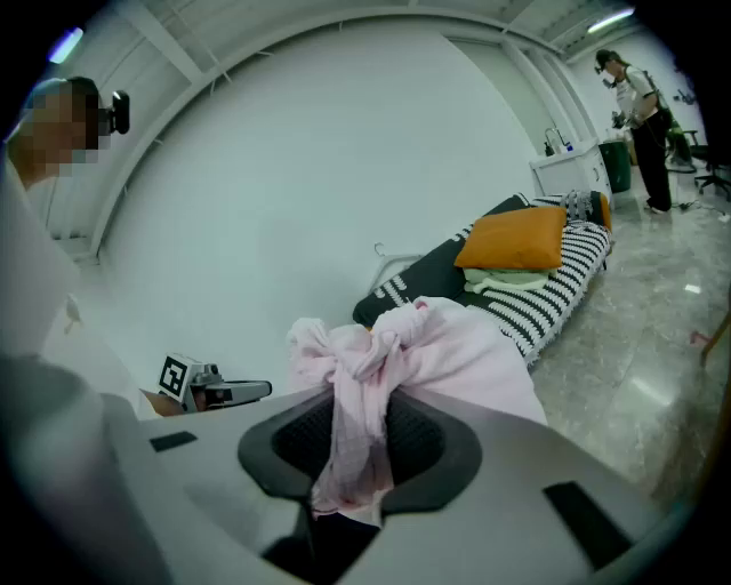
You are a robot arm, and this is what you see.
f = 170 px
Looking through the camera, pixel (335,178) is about 0.857 meters away.
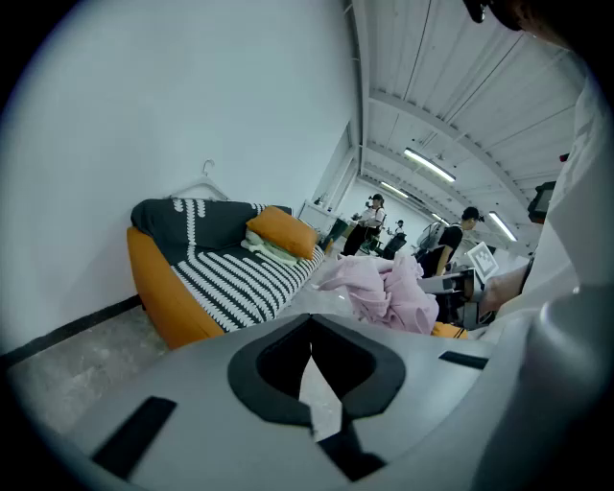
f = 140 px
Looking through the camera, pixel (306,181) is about 1.746 meters away.
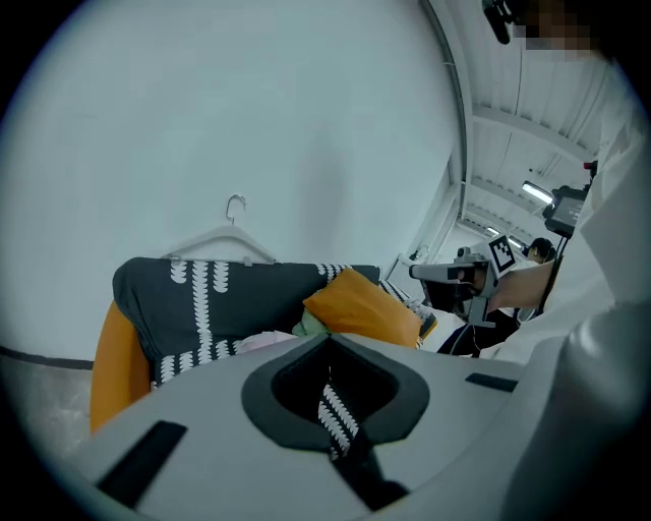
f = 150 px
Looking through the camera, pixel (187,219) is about 0.325 meters away.
